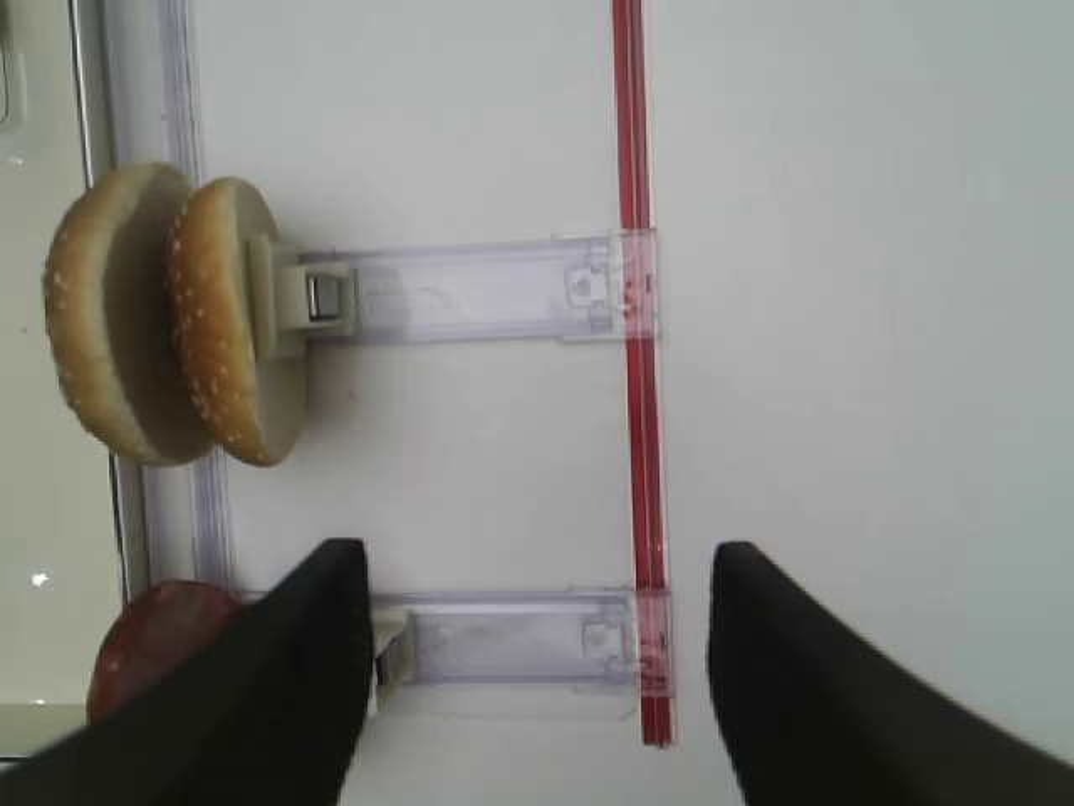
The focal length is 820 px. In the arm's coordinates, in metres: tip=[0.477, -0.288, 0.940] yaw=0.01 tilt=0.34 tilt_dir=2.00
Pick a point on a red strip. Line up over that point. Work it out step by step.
Red strip: pixel (650, 558)
Where the gripper would land: (606, 436)
Gap right in the picture ≈ 0.017 m
Gap up in the picture ≈ -0.043 m
Picture right, in the arm's axes = (cos(yaw), sin(yaw)) = (cos(0.01), sin(0.01)) = (1.000, 0.010)
Picture up, in the arm's axes = (-sin(yaw), cos(yaw)) = (-0.010, 1.000)
Move = gap right · picture right + gap up · picture up = 0.017 · (1.000, 0.010) + (-0.043) · (-0.010, 1.000) = (0.017, -0.043) m
Target = tip + move = (0.477, -0.288) + (0.017, -0.043) = (0.494, -0.331) m
Distance to move = √(0.017² + (-0.043)²) = 0.046 m
Lined up before the move (within 0.02 m)? 0.046 ≥ 0.02, so no
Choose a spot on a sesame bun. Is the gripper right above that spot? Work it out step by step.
Sesame bun: pixel (109, 319)
Where the gripper would land: (606, 436)
Gap right in the picture ≈ -0.125 m
Gap up in the picture ≈ 0.040 m
Picture right, in the arm's axes = (cos(yaw), sin(yaw)) = (cos(0.01), sin(0.01)) = (1.000, 0.010)
Picture up, in the arm's axes = (-sin(yaw), cos(yaw)) = (-0.010, 1.000)
Move = gap right · picture right + gap up · picture up = -0.125 · (1.000, 0.010) + 0.040 · (-0.010, 1.000) = (-0.125, 0.039) m
Target = tip + move = (0.477, -0.288) + (-0.125, 0.039) = (0.352, -0.249) m
Distance to move = √((-0.125)² + 0.039²) = 0.131 m
Lined up (within 0.02 m)? 0.131 ≥ 0.02, so no
